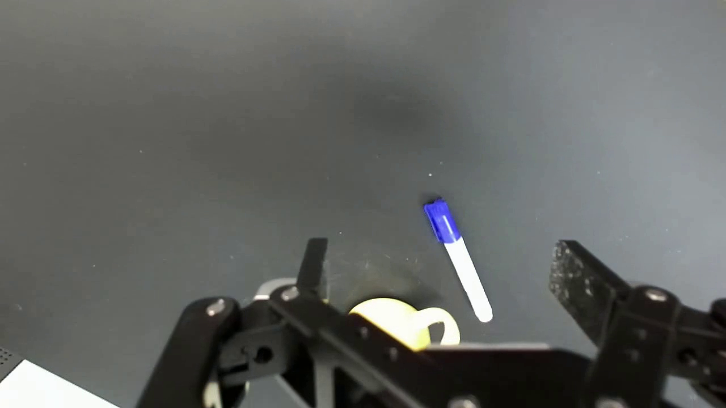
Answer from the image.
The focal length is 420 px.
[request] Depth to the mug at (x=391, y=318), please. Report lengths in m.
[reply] 0.396 m
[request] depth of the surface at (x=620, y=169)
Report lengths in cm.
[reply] 32.7 cm
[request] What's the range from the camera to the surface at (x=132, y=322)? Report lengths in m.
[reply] 0.446 m
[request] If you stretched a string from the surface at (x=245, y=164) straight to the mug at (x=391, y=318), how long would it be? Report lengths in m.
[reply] 0.195 m
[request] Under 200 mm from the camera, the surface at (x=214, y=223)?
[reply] nope
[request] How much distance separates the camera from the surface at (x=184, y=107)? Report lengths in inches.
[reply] 13.0 in
